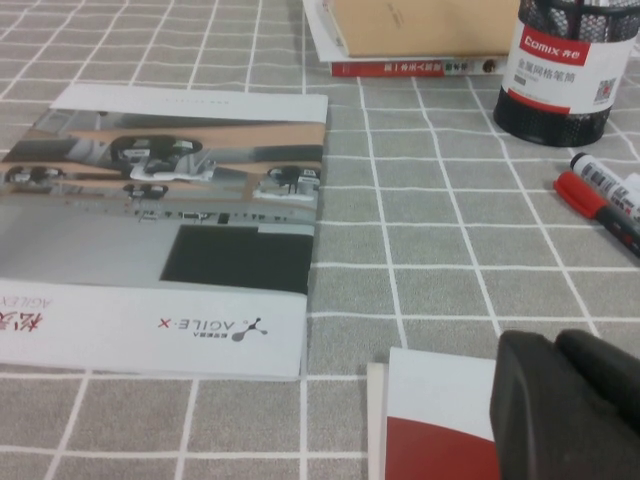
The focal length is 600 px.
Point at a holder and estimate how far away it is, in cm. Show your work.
Position in the image: (565, 70)
Edges: (509, 53), (619, 79)
Size in the image = sqrt((619 - 509)**2 + (79 - 53)**2) = 113 px
Actual size ~ 7.6 cm
Distance = focal length * actual size / size in the image = 600 * 7.6 / 113 = 40.4 cm
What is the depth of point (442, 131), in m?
0.46
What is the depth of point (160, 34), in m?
0.60
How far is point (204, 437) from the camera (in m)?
0.25
